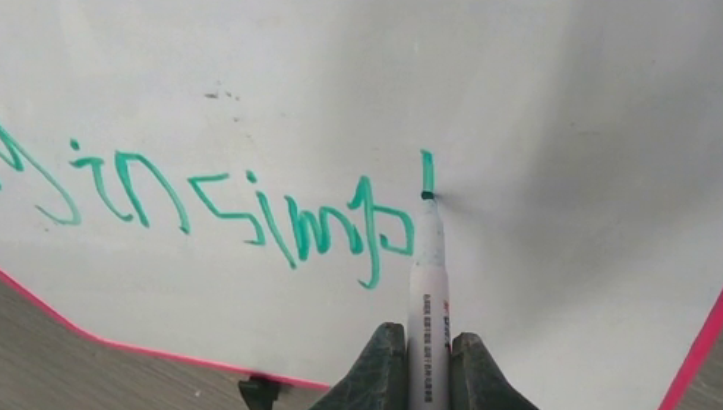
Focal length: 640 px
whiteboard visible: yes
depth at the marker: 0.149 m
